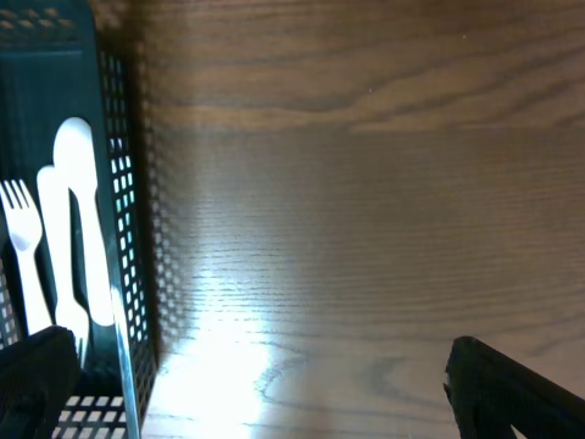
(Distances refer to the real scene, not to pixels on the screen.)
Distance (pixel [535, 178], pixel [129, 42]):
0.30 meters
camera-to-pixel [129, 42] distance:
0.26 meters
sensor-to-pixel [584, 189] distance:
0.30 meters
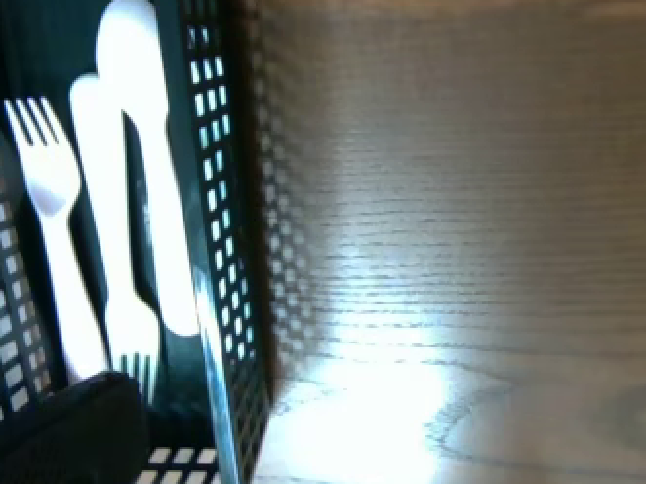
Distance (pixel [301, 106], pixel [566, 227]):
0.13 meters
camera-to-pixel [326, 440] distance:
0.35 meters
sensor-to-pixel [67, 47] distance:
0.30 meters
